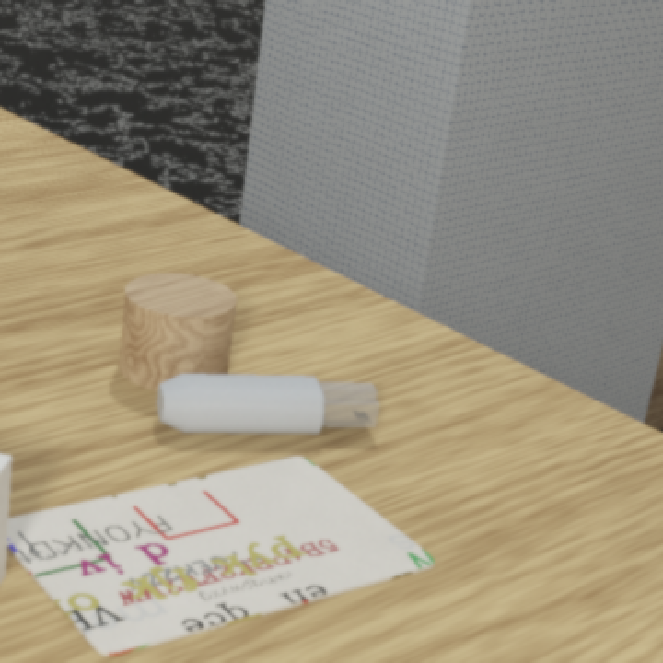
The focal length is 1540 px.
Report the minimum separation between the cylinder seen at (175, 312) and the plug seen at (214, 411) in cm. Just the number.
1.0
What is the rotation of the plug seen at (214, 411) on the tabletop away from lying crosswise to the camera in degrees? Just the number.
14
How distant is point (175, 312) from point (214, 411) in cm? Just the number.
3.3
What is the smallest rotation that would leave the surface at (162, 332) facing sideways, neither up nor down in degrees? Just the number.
0
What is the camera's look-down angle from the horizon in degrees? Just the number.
23
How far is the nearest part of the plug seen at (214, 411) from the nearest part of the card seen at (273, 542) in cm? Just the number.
1.0
